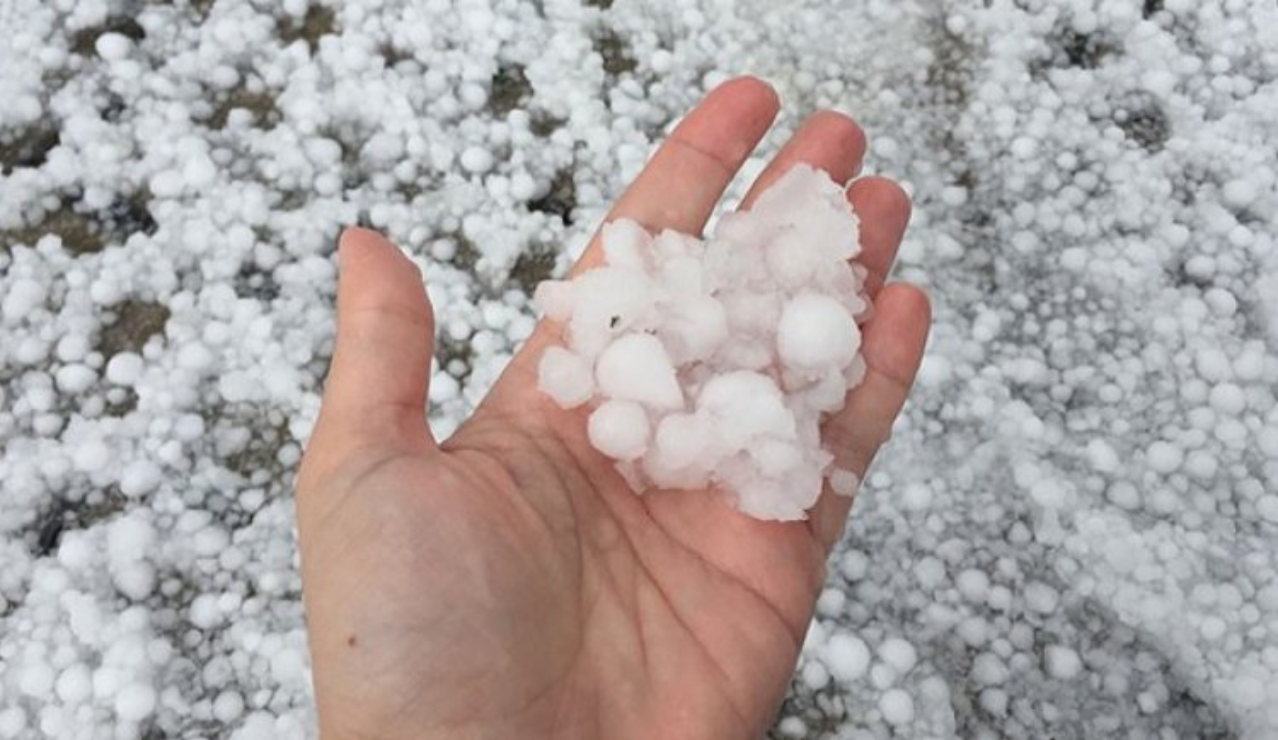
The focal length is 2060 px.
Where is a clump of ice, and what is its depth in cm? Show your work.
Position in the image: (719, 346)
Edge pixels: (593, 445), (856, 237)
Span in the image = √((856 − 593)² + (445 − 237)²) = 335 px
Physical span ≈ 6.2 cm
Distance from the camera = focal length × physical span ÷ span in the image = 2060 × 6.2 ÷ 335 = 38.1 cm
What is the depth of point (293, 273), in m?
0.461
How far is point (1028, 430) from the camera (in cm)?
44.2
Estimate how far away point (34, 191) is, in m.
0.471
